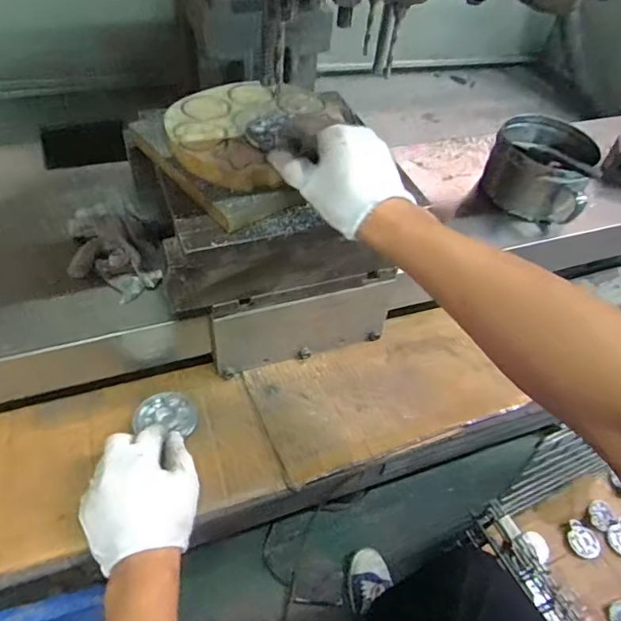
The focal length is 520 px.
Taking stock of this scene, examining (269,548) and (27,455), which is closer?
(27,455)

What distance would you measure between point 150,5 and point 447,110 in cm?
67.0

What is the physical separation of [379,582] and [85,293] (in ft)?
3.067

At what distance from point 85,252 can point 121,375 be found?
0.462ft

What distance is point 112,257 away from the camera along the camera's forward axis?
0.566m

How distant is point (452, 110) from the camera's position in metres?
1.204

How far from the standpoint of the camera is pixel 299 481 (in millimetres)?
501

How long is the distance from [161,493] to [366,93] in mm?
1042

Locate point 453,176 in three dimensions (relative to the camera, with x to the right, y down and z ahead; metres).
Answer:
(0.212, -0.199, 0.770)

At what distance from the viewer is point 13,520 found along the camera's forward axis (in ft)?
1.551

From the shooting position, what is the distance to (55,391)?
55.4cm

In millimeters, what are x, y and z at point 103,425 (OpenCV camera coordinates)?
(-220, 122, 550)

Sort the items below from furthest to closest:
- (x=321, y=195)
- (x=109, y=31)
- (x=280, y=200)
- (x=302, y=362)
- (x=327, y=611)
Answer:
(x=327, y=611) → (x=109, y=31) → (x=302, y=362) → (x=280, y=200) → (x=321, y=195)

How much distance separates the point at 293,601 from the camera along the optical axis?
1148 millimetres

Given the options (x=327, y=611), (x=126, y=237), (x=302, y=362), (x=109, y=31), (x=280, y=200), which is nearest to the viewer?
(x=280, y=200)

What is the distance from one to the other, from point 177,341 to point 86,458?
152 mm

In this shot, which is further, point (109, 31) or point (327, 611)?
point (327, 611)

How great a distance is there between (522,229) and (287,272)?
38.3cm

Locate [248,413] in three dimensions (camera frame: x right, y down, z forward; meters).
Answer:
(-0.068, 0.112, 0.568)

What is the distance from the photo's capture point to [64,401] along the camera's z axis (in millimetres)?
572

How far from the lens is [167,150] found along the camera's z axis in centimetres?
51.3

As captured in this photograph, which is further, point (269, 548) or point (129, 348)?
point (269, 548)

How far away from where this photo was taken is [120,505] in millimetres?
426
